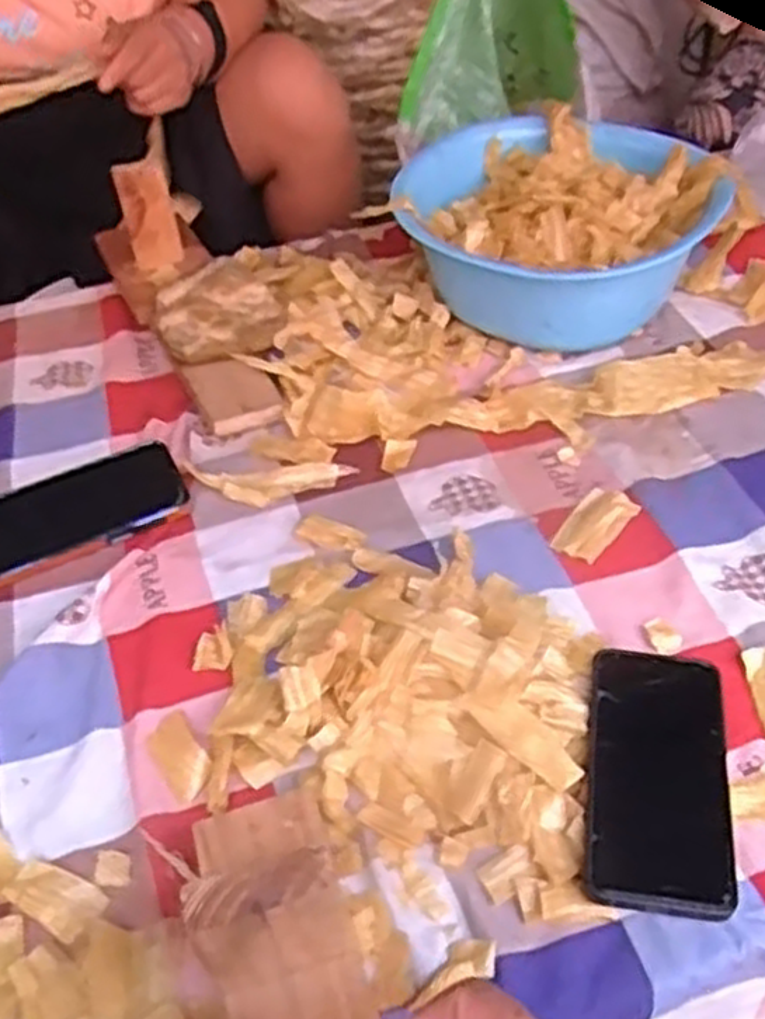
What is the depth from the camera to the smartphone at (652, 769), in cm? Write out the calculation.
Edge pixels: (662, 655), (662, 915)
Actual size across the view ≈ 14.6 cm
Apparent size = 915 − 655 = 260 px
Focal length ≈ 990 px
Depth = focal length × actual size ÷ apparent size = 990 × 14.6 ÷ 260 = 55.6 cm
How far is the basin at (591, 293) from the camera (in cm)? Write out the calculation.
Edge pixels: (390, 200), (734, 200)
Actual size across the view ≈ 30.1 cm
Apparent size = 734 − 390 = 344 px
Depth = focal length × actual size ÷ apparent size = 990 × 30.1 ÷ 344 = 86.6 cm
